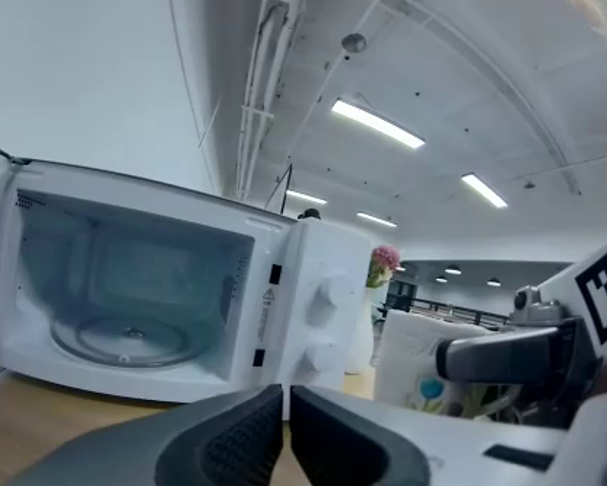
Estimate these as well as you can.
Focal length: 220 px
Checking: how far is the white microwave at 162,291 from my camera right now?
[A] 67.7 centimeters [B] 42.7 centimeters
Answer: [B] 42.7 centimeters
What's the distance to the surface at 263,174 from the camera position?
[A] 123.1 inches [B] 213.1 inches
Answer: [B] 213.1 inches
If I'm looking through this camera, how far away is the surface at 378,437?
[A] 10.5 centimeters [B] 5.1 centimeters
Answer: [B] 5.1 centimeters
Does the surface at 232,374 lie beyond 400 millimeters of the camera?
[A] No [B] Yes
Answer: [A] No
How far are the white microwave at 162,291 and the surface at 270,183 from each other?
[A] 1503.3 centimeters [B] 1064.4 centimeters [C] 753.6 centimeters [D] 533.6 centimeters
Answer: [D] 533.6 centimeters
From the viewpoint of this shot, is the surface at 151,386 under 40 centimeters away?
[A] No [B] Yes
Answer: [B] Yes
